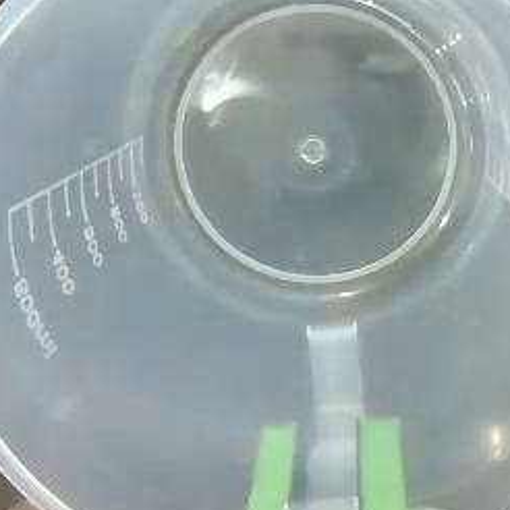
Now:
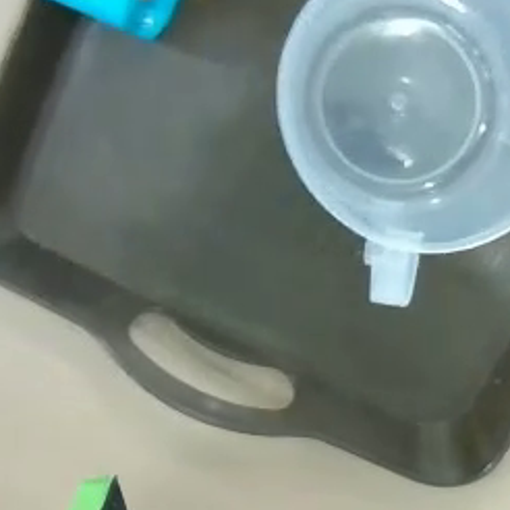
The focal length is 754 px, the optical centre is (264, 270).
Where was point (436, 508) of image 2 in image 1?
out of view
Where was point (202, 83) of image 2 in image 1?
hidden
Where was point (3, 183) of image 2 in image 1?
out of view
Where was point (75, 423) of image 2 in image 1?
out of view
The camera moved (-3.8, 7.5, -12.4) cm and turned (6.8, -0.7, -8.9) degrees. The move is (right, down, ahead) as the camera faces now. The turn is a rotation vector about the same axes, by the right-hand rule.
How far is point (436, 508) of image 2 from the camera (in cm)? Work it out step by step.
Match in image 1: out of view, so can't triangulate
Depth ≈ 38.0 cm
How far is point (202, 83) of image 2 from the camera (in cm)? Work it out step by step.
Match in image 1: hidden, so can't triangulate
Depth ≈ 33.9 cm
